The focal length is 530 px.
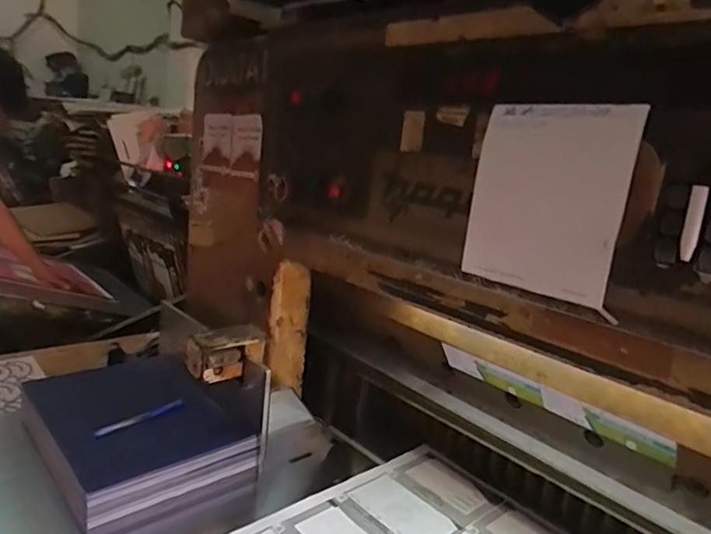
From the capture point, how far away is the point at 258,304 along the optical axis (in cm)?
84.2

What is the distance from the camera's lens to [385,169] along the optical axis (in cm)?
55.9

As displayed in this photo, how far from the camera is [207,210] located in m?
0.937

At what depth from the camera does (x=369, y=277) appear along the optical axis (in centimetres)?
64.5

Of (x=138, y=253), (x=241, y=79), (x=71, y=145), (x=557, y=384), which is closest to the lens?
(x=557, y=384)

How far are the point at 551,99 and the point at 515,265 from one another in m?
0.136

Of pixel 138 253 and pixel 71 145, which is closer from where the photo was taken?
pixel 138 253

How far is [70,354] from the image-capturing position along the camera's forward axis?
1.214 metres

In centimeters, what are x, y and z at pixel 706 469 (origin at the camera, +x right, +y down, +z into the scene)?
(32.5, 18.7, 48.8)

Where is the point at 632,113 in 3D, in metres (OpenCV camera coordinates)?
(0.196, -0.109, 0.374)

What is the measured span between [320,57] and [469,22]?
0.195m

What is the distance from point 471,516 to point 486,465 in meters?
0.085

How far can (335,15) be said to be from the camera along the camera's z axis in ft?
1.898

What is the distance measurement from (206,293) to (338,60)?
0.523 m

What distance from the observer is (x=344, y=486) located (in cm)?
77.8

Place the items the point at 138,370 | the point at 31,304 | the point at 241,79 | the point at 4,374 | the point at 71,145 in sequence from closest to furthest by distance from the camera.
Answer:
1. the point at 241,79
2. the point at 138,370
3. the point at 4,374
4. the point at 31,304
5. the point at 71,145

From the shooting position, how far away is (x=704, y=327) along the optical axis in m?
0.354

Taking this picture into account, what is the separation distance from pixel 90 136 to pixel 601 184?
2143mm

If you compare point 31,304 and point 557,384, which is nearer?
point 557,384

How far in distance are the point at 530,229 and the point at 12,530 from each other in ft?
2.231

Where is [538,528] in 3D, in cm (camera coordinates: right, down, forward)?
(25.2, 36.0, 72.6)

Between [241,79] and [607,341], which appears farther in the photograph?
[241,79]

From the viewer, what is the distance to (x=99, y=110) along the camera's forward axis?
195.6cm
